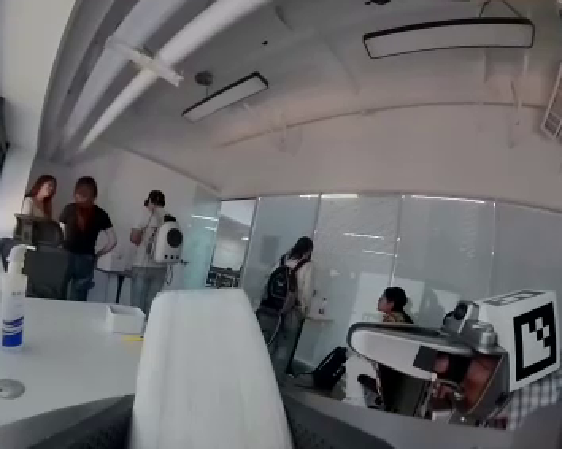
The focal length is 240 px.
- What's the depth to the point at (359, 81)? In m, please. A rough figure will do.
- approximately 2.95 meters
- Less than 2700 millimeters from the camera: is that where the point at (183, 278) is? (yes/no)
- no
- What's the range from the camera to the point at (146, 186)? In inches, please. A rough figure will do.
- approximately 134 inches
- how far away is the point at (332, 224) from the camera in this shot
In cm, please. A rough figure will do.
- approximately 342 centimeters
